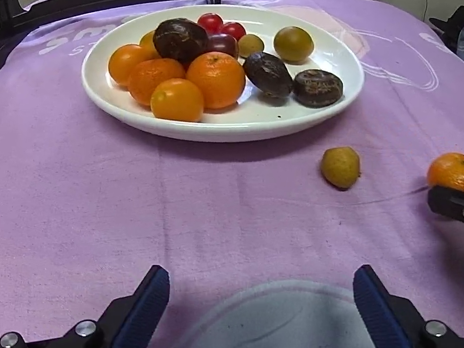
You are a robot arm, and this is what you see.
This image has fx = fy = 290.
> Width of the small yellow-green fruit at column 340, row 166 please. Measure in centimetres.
approx. 2.8 cm
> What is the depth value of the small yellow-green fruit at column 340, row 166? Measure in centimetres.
approx. 18.0 cm
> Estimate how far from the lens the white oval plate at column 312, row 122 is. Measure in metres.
approx. 0.180 m
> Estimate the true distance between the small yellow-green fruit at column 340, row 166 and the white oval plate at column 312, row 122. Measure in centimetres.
approx. 3.3 cm
